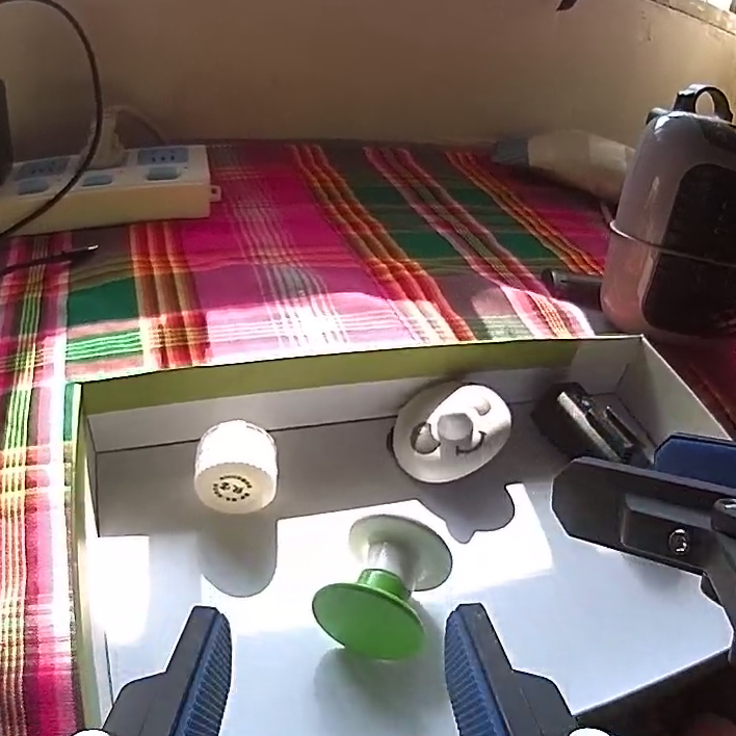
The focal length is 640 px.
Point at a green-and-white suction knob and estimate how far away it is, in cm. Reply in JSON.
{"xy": [374, 600], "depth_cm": 16.5}
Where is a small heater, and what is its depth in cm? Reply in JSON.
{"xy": [707, 218], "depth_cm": 27.0}
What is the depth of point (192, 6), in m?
0.391
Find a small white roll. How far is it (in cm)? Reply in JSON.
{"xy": [233, 464], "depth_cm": 20.1}
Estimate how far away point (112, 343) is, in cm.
27.7
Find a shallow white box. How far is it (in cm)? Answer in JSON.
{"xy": [337, 719], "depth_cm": 17.2}
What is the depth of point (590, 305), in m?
0.351
